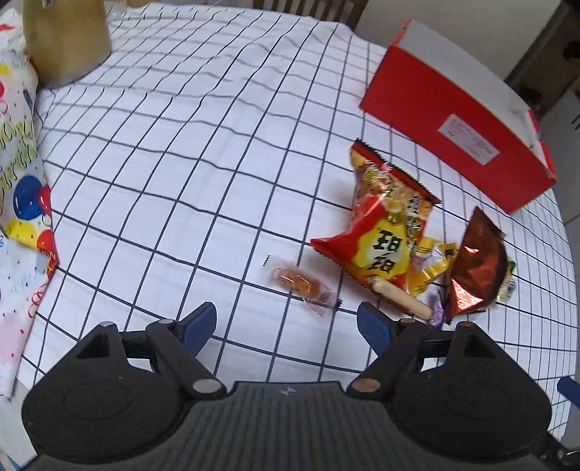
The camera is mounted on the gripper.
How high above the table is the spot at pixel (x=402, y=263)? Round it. About 0.04 m.
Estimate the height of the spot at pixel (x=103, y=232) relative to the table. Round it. About 0.00 m.
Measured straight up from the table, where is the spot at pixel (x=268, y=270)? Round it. About 0.00 m.
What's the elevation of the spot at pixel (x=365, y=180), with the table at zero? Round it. About 0.06 m.
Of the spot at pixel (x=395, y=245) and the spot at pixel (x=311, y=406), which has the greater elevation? The spot at pixel (x=311, y=406).
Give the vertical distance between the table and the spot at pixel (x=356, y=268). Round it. About 0.03 m.
